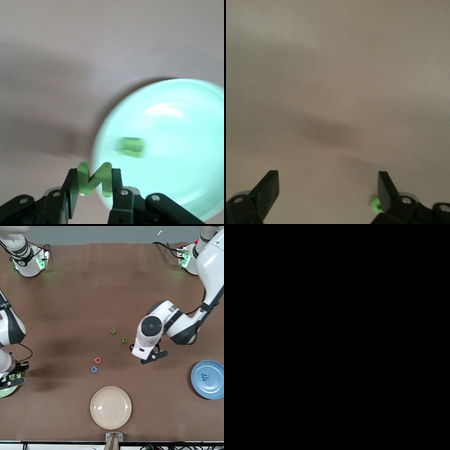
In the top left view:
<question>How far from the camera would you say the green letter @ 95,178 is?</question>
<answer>Approx. 0.15 m</answer>
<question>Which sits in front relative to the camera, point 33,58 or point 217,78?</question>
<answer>Point 33,58</answer>
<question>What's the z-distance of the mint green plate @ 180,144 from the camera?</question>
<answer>Approx. 0.24 m</answer>
